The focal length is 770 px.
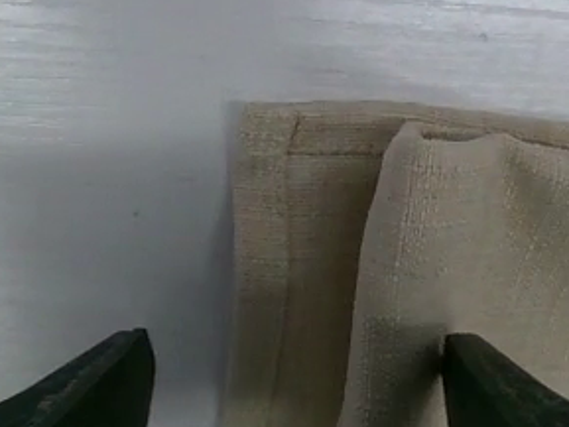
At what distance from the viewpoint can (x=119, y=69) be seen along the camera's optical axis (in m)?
0.146

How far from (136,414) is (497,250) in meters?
0.079

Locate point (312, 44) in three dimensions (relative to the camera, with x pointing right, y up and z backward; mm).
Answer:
(5, 32, -150)

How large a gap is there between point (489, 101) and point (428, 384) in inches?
2.34

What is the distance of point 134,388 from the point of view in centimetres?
14.0

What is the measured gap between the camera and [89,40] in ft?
0.473

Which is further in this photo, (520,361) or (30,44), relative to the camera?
(520,361)

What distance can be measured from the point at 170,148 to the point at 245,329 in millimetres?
41

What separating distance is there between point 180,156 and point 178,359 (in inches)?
1.70

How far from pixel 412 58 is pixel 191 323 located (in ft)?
0.230

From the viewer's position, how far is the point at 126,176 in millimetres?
151

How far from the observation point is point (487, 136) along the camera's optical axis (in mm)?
152

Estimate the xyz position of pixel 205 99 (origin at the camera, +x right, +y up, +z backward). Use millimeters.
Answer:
(-15, 22, -150)

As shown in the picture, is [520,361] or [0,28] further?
[520,361]

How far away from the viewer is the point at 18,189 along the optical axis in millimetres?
149

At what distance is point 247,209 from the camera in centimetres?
15.6

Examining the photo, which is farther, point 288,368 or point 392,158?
point 288,368

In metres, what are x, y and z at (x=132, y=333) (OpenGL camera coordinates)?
(-0.028, -0.022, -0.144)

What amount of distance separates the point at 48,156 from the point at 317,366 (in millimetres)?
71

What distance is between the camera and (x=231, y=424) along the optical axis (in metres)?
0.168

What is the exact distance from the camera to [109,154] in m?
0.150
